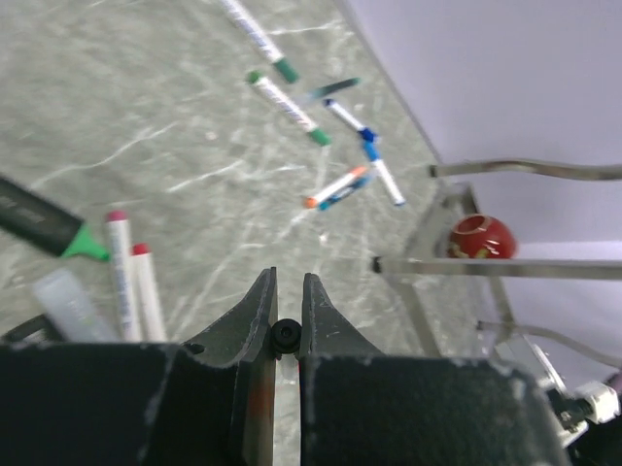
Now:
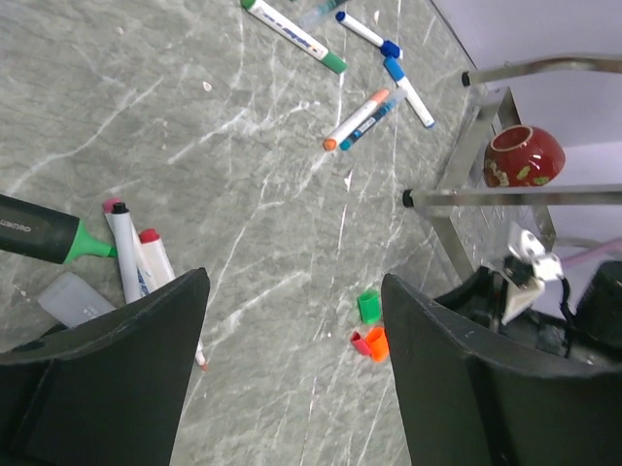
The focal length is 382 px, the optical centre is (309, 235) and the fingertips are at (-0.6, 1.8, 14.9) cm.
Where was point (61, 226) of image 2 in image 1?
[68, 223]
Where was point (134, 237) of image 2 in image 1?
[128, 247]
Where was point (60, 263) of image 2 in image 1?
[58, 256]
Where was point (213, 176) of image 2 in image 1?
[204, 210]
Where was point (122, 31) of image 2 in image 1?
[151, 82]
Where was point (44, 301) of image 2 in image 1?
[36, 289]
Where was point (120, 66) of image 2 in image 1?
[143, 107]
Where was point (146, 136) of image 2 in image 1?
[153, 165]
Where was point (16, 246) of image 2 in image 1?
[24, 231]
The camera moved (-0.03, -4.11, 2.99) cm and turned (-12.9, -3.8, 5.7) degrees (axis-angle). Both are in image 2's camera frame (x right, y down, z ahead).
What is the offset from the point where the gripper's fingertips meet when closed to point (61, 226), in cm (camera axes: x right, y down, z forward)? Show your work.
In image 1: (68, 223)
Lens distortion: small
Without the rotation = (68, 223) rotated by (12.9, 3.8, -5.7) degrees = (92, 160)
Parallax in y = 160 − 226 = -66 px
Pixels from centre = 160 − 235 = -75 px
Depth = (focal length × move down − pixels from centre × move ahead) / parallax = (382 × (-4.11) − (-75) × 2.99) / (-66) = (-1570.02 − (-224.25)) / (-66) = -1345.77 / (-66) = 20.4 cm
Right of the camera ≈ -13.4 cm
Down from the camera ≈ -0.5 cm
Offset = (right, down, depth) − fingertips = (-13.4, -0.5, 20.4) − (-0.6, 1.8, 14.9) = (-12.8, -2.3, 5.5) cm
Between the fingers? no
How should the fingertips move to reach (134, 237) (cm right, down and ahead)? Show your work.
In image 1: (128, 247)
Lens distortion: small
Without the rotation = (128, 247) rotated by (12.9, 3.8, -5.7) degrees = (154, 178)
Parallax in y = 178 − 237 = -59 px
Pixels from centre = 178 − 235 = -57 px
Depth = (focal length × move down − pixels from centre × move ahead) / parallax = (382 × (-4.11) − (-57) × 2.99) / (-59) = (-1570.02 − (-170.43)) / (-59) = -1399.59 / (-59) = 23.7 cm
Right of the camera = (x − centre x) × depth / focal length = (134 − 309) × 23.7 / 382 = -10.9 cm
Down from the camera = (y − centre y) × depth / focal length = (237 − 235) × 23.7 / 382 = 0.1 cm
Offset = (right, down, depth) − fingertips = (-10.9, 0.1, 23.7) − (-0.6, 1.8, 14.9) = (-10.3, -1.7, 8.8) cm
Between the fingers? no
